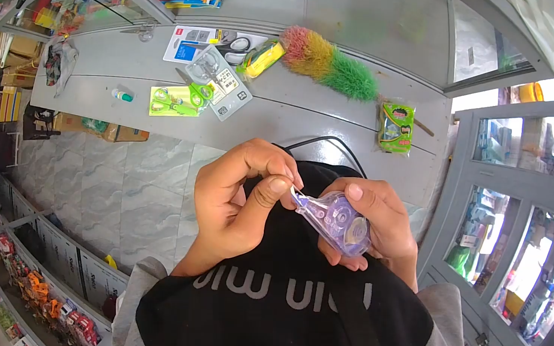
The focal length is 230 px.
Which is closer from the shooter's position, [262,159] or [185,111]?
[262,159]

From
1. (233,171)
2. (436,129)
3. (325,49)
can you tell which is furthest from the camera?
(436,129)

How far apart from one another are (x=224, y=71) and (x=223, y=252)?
17.10 inches

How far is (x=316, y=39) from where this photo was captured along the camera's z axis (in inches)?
16.20

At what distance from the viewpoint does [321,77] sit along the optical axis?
45.4 cm

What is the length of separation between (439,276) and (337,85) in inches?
46.63

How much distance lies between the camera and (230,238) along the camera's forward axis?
0.154 meters

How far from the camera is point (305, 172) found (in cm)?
38.1

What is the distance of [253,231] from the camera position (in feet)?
0.495

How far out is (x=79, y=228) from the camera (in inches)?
62.16

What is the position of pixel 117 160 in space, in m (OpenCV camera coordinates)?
(-1.167, -0.098, 1.404)

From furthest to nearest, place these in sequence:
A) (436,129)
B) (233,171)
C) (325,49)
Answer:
(436,129) > (325,49) > (233,171)

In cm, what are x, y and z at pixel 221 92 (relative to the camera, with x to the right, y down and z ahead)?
(-12.3, -18.2, 48.8)

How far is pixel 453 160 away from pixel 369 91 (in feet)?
3.850

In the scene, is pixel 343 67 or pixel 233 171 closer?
pixel 233 171

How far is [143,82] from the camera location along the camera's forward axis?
50.5 centimetres

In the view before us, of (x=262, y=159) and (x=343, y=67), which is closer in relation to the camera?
(x=262, y=159)

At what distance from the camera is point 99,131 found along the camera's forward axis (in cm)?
98.3

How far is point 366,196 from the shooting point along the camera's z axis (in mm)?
166

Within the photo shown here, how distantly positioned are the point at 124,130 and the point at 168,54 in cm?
85.0

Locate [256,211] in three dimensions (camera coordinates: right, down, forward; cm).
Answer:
(-1.4, 2.5, 15.0)

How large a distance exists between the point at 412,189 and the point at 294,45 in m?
0.426

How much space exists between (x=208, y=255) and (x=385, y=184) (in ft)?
0.533
